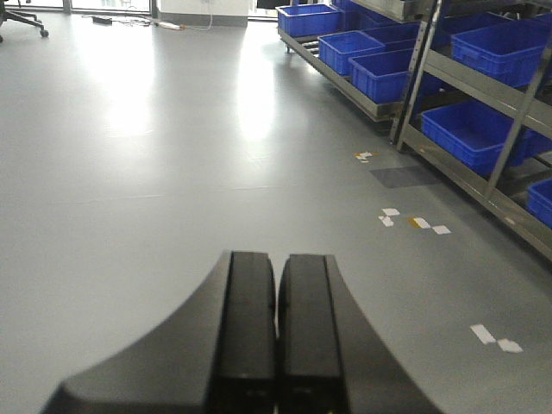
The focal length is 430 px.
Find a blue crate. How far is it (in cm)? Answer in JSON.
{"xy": [334, 52], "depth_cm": 268.8}
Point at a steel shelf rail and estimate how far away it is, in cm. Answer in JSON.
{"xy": [528, 111], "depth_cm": 156.7}
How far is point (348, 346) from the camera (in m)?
0.083
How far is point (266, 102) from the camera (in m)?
2.860
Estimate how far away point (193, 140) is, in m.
2.305
